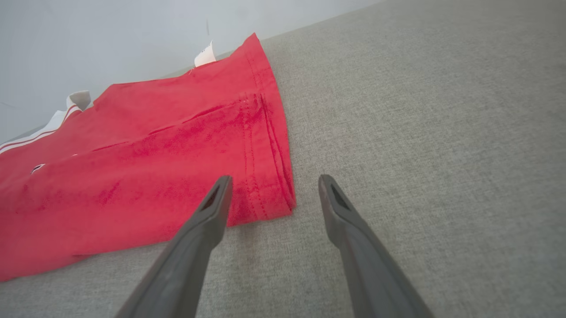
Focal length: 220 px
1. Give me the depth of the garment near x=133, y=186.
5.6 inches
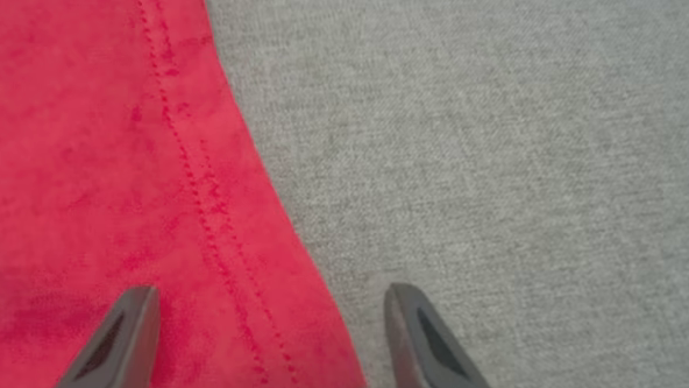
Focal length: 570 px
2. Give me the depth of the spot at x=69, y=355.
4.1 inches
